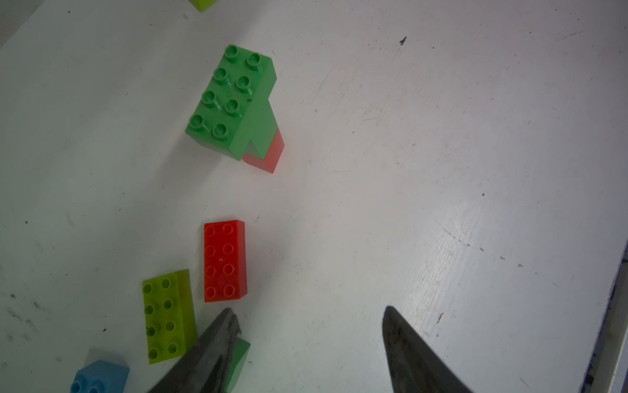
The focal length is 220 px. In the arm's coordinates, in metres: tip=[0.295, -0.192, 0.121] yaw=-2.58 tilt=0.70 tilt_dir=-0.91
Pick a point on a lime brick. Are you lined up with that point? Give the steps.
Lime brick: at (168, 308)
Going straight down, the gripper lands at: (321, 280)
Gap right in the picture ~ -0.128 m
Gap up in the picture ~ -0.019 m
Picture right, in the arm's axes = (cos(yaw), sin(yaw)) = (cos(-2.58), sin(-2.58)) = (-0.846, -0.533)
Picture up, in the arm's axes = (-sin(yaw), cos(yaw)) = (0.533, -0.846)
Move = gap right * picture right + gap up * picture up = -0.128 * (-0.846, -0.533) + (-0.019) * (0.533, -0.846) = (0.098, 0.084) m
Target = tip + move = (0.295, -0.192) + (0.098, 0.084) = (0.393, -0.108) m
Distance to move = sqrt(0.098**2 + 0.084**2) = 0.129 m
Lined up (within 0.02 m)? 0.129 >= 0.02, so no
